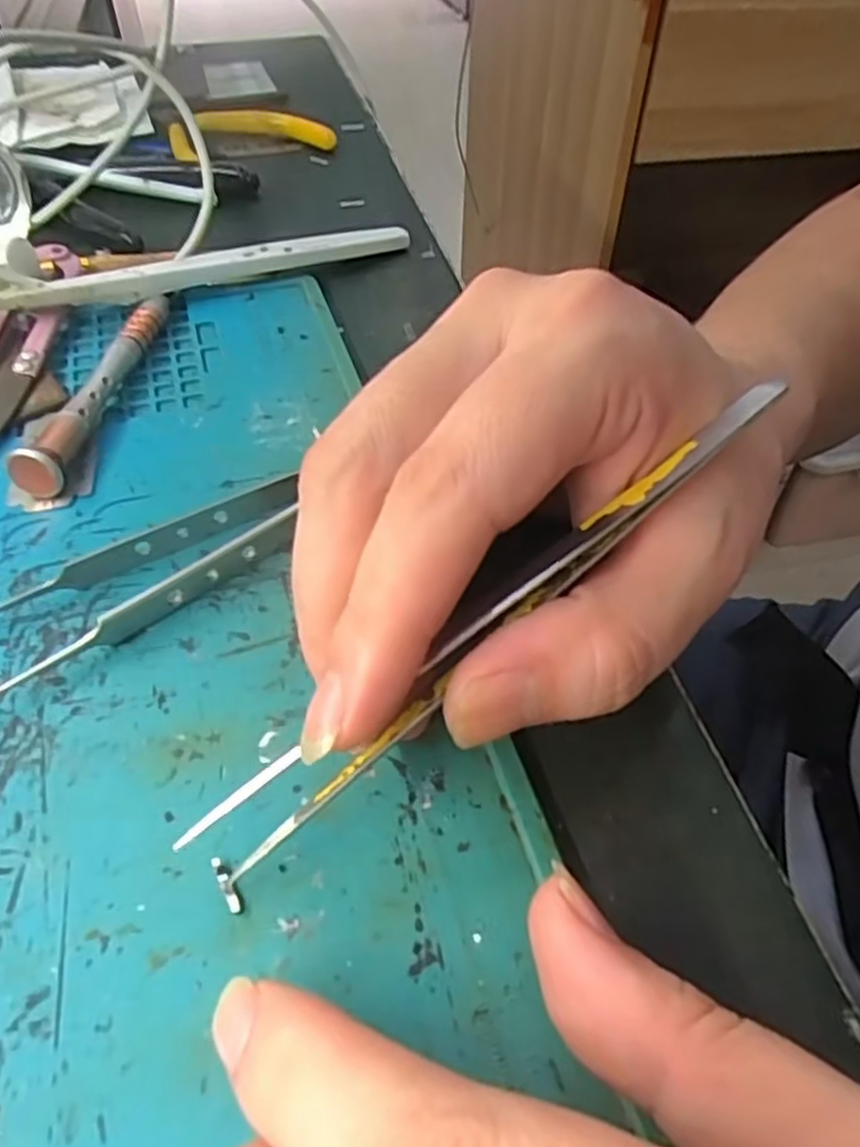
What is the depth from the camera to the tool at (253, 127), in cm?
37.1
